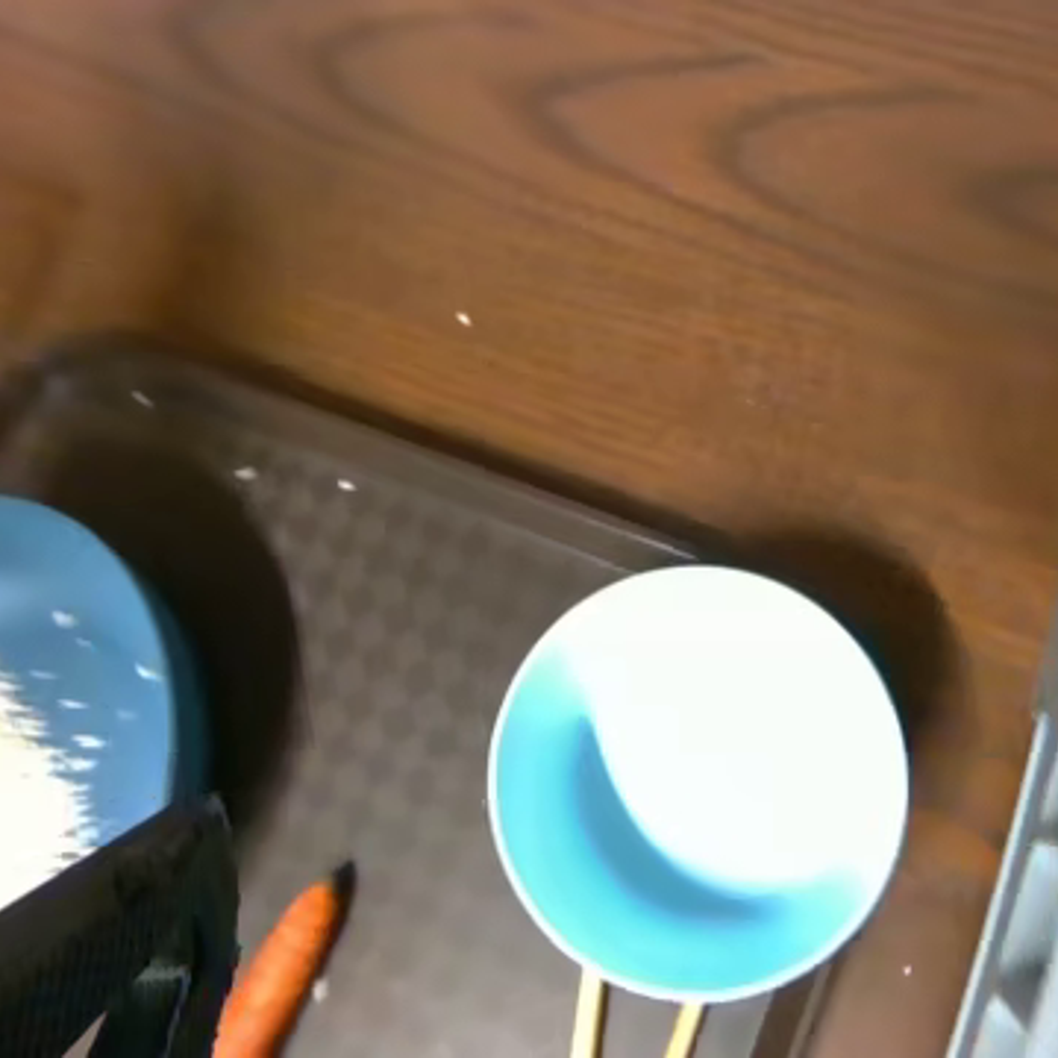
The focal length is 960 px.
### 5 cm: is the light-blue bowl wider than that? (yes/no)
Yes.

